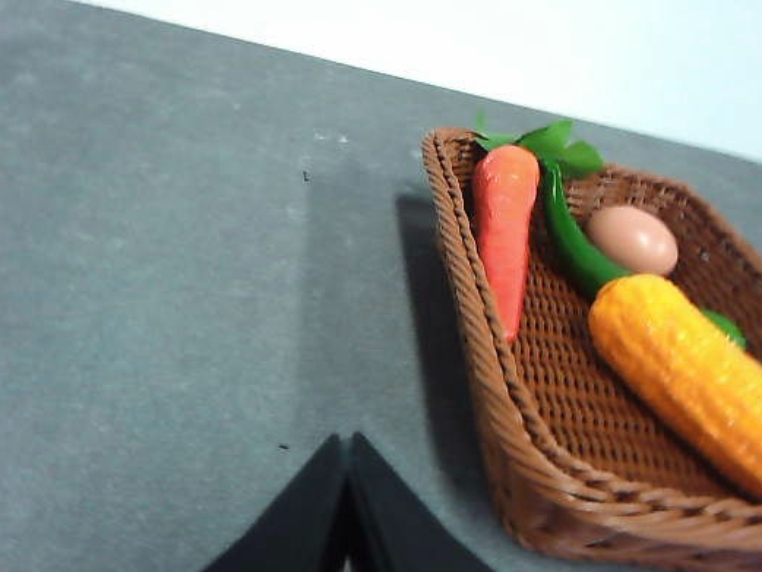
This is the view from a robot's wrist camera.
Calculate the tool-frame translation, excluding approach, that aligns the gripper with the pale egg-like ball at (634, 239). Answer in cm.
The alignment correction needed for the pale egg-like ball at (634, 239) in the gripper's own frame is 17.8 centimetres right and 4.4 centimetres down.
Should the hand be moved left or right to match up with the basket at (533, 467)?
The lateral correction needed for the basket at (533, 467) is to the right.
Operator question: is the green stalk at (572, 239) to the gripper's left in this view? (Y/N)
N
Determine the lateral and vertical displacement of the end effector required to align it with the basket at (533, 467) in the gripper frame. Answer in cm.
The in-plane displacement from the gripper axis to the basket at (533, 467) amounts to 5.7 centimetres right and 5.4 centimetres down.
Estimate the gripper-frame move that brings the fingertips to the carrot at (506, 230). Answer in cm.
The fingertips will meet the carrot at (506, 230) after a gripper-frame move of 8.8 centimetres right, 2.7 centimetres down and 25.5 centimetres forward.
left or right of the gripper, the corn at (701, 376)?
Relative to the gripper, the corn at (701, 376) is on the right.
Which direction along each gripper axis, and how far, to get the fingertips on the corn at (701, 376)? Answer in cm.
Using the gripper's own axes, the move from the fingertips to the corn at (701, 376) is 15.7 centimetres right, 6.9 centimetres down and 16.1 centimetres forward.
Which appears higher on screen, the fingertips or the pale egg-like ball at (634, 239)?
In the shot, the pale egg-like ball at (634, 239) appears higher than the fingertips.
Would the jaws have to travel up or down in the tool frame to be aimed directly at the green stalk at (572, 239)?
In the gripper frame, pointing straight at the green stalk at (572, 239) requires the gripper to move down.
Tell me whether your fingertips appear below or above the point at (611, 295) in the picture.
The fingertips appear below the point at (611, 295) in the picture.
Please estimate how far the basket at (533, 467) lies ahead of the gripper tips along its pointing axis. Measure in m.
The axial distance from the jaws to the basket at (533, 467) is 0.072 metres.
